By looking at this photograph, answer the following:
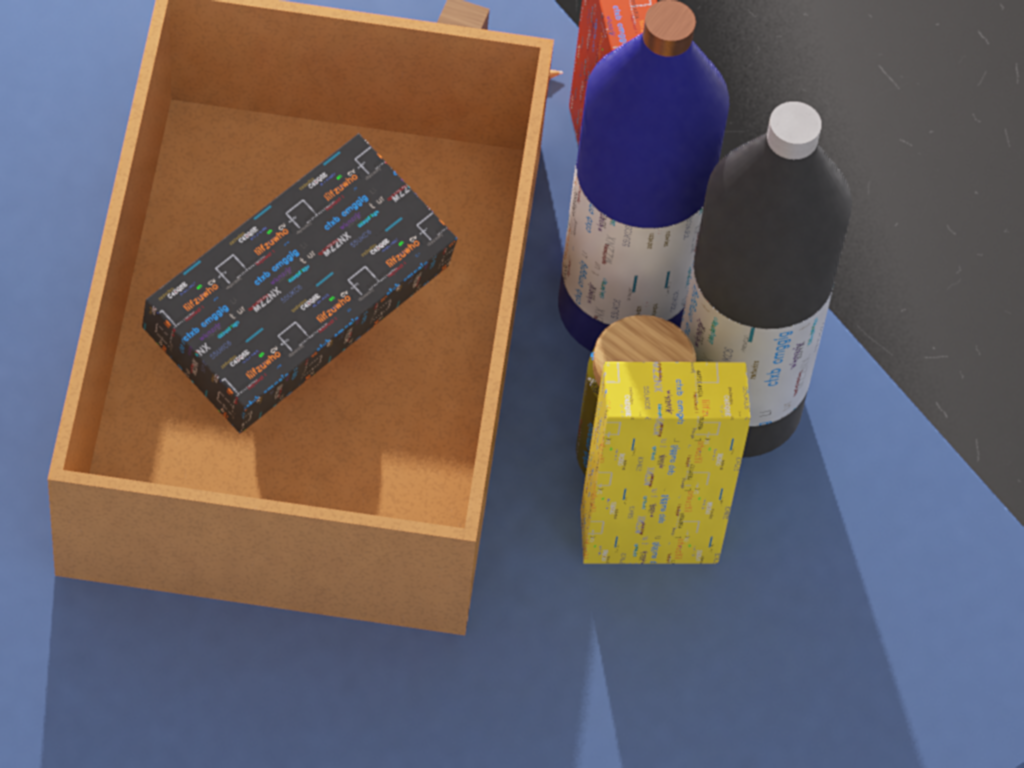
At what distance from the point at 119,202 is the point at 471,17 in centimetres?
33.0

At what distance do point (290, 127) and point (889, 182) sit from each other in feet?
3.920

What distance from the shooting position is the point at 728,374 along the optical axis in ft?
7.649

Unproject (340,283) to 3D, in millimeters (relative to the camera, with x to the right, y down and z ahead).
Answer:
(-107, -62, 2414)

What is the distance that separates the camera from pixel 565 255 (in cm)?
250.9

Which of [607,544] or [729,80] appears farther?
[729,80]

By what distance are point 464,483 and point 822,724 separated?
0.910ft

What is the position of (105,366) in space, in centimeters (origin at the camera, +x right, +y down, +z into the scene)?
(-25.9, -1.1, 247.5)

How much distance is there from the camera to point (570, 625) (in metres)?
2.439

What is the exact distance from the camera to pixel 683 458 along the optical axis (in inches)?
92.69

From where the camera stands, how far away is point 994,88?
377.0 centimetres

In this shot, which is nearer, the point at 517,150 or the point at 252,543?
the point at 252,543

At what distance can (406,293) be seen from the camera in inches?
96.56

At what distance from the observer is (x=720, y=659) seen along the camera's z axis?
2.433 metres

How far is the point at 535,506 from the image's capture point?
2.483 meters

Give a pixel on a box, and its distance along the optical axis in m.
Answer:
(298, 283), 2.410 m

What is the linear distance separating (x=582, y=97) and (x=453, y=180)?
0.339ft

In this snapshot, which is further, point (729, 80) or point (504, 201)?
point (729, 80)
